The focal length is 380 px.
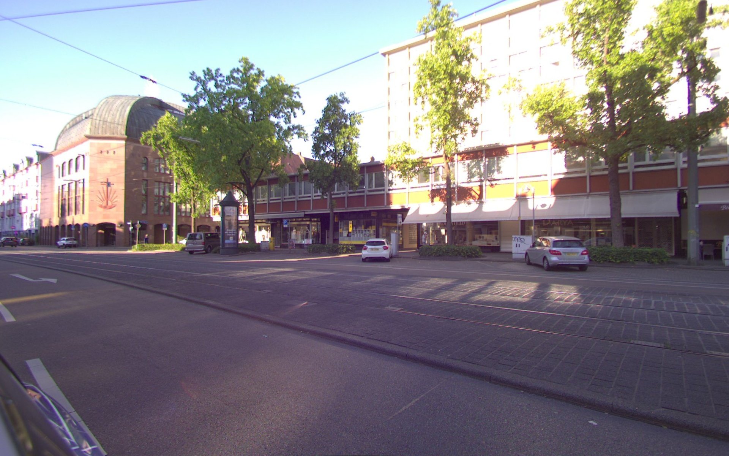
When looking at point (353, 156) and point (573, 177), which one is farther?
point (353, 156)

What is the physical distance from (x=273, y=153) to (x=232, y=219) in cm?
654

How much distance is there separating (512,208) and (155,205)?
63214 millimetres

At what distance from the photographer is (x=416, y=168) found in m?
26.5

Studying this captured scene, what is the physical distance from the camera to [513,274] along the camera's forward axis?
1544cm

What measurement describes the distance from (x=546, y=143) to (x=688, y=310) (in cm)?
2139

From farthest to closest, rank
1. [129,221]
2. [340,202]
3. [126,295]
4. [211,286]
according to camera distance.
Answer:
[129,221], [340,202], [211,286], [126,295]

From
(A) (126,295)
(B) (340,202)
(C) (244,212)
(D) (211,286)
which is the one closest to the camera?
(A) (126,295)

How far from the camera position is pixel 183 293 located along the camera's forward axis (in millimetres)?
8958

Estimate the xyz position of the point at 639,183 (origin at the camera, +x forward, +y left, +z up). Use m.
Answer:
(22.73, -16.84, 2.54)

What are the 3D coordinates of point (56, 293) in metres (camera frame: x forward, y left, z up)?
(9.73, 7.77, -1.68)

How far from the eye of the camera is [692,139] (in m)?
16.5

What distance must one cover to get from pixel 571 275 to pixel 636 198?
37.1 ft

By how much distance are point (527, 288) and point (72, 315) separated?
33.6 feet

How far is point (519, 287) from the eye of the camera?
1022cm

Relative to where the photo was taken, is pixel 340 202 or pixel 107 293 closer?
pixel 107 293

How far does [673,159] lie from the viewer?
21.8 m

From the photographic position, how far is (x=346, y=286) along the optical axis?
1026 cm

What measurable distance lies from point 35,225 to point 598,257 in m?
96.6

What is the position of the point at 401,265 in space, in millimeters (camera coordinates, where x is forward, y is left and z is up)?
(22277, -2504, -2185)

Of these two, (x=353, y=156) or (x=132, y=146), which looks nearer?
(x=353, y=156)

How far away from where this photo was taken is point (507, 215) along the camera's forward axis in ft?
87.5

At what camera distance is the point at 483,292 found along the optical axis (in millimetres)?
9262
